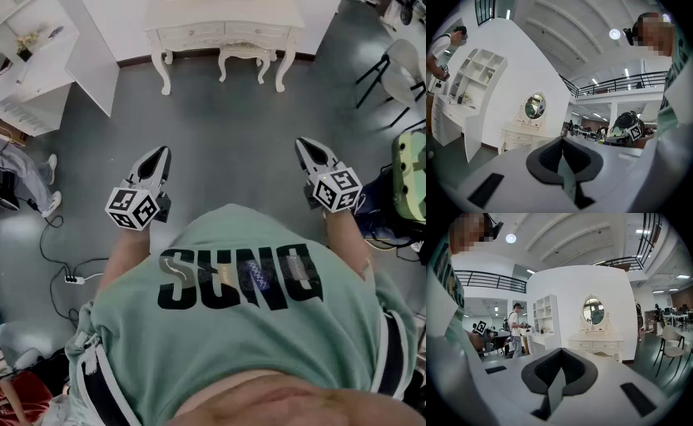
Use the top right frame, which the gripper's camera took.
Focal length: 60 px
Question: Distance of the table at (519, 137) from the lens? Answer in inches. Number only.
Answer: 32

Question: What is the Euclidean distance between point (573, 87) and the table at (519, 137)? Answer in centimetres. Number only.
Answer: 462

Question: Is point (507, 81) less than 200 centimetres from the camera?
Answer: Yes.

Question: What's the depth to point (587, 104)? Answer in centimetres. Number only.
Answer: 345

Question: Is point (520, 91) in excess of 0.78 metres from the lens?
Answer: Yes.

